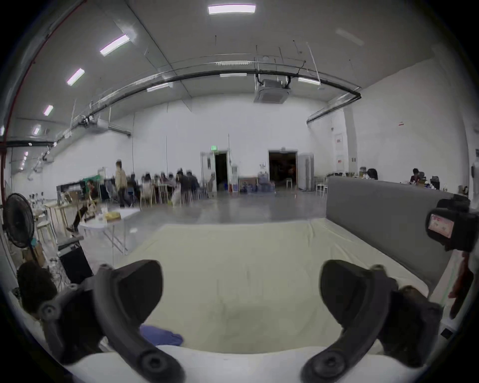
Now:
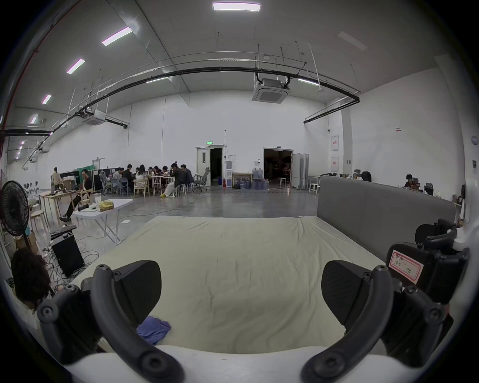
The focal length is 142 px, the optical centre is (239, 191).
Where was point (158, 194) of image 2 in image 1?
[165, 202]
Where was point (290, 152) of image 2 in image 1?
[295, 153]
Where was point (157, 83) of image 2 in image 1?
[158, 90]
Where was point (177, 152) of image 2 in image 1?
[182, 158]
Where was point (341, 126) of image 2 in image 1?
[344, 123]
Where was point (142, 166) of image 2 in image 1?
[148, 174]
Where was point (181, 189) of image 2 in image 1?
[188, 196]
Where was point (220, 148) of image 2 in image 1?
[224, 153]
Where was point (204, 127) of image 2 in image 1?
[208, 132]
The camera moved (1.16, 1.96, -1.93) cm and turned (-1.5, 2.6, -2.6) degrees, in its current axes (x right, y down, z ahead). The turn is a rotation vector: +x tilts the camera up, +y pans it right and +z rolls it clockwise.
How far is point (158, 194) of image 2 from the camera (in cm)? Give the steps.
In image 1: (165, 202)
Lens distortion: too large to triangulate
Depth ≈ 508.0 cm
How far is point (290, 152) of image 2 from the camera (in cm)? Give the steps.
In image 1: (295, 153)
Lens distortion: small
Without the rotation = (295, 153) rotated by (1.5, -2.6, 2.6) degrees = (290, 152)
Disparity in x = 290 - 290 = 0 px, too small to triangulate
Depth ≈ 727.3 cm
